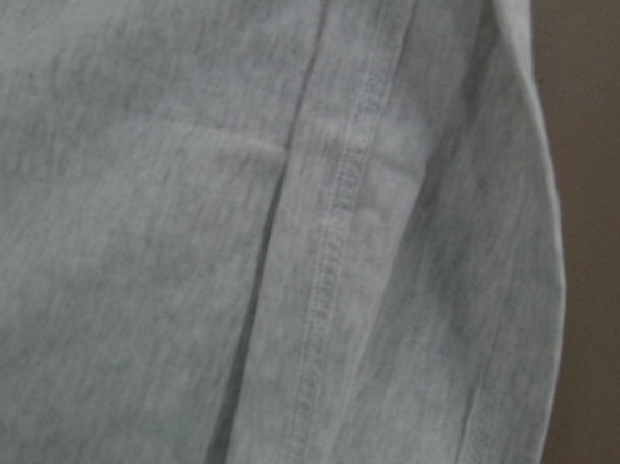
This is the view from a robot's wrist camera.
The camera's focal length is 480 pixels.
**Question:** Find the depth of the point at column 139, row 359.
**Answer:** 5.6 inches

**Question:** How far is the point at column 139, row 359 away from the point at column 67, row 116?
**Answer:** 2.9 inches

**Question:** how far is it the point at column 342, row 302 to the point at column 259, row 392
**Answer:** 1.5 inches

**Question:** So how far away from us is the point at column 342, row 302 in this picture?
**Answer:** 5.8 inches

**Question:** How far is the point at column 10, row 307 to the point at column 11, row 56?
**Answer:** 2.8 inches

